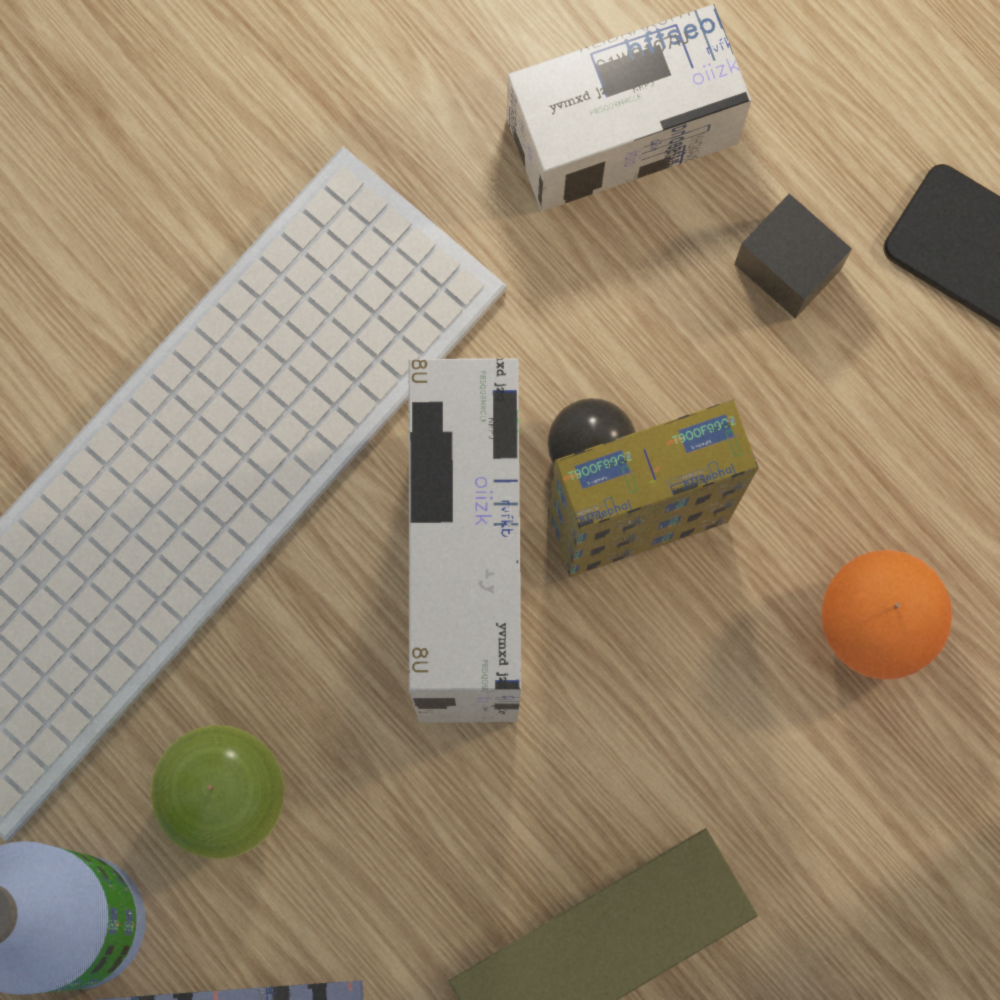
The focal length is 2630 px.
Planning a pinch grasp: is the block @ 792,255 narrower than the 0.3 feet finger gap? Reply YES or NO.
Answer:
YES
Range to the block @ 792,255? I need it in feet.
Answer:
5 feet
